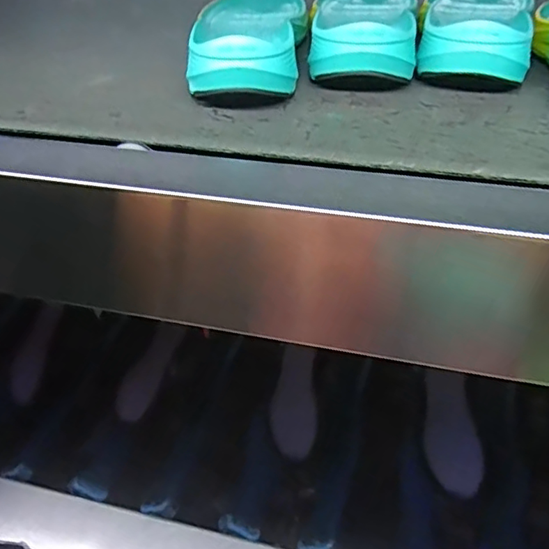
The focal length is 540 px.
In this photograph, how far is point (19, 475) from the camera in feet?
2.182

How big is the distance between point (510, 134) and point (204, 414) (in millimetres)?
526

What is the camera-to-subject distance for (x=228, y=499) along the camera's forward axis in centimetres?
67.6

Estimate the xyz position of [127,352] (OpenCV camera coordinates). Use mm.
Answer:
(-219, 116, 796)

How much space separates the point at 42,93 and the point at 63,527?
43.6 cm

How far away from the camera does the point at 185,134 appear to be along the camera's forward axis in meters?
0.335

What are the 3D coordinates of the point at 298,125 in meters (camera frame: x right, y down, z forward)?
(0.015, -0.092, 0.343)

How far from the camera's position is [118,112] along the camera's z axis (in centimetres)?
36.3

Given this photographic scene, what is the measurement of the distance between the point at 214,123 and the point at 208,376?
0.473 metres

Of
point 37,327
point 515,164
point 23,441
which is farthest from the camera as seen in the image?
point 37,327

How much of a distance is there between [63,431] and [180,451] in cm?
18.3

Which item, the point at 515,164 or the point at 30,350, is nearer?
the point at 515,164

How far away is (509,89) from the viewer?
0.385 m

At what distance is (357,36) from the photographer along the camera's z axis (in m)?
0.352

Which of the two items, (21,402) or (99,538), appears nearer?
(99,538)

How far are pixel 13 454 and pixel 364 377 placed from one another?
1.583ft

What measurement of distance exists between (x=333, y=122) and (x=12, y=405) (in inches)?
24.80

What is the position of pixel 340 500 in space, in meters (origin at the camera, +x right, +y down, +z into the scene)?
(0.076, 0.263, 0.626)

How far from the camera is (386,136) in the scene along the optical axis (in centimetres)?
33.1

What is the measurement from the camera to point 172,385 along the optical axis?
70.7 centimetres

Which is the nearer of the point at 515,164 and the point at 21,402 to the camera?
the point at 515,164

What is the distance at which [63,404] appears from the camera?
75.5 cm

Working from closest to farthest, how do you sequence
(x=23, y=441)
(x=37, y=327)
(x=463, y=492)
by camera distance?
(x=463, y=492) → (x=23, y=441) → (x=37, y=327)
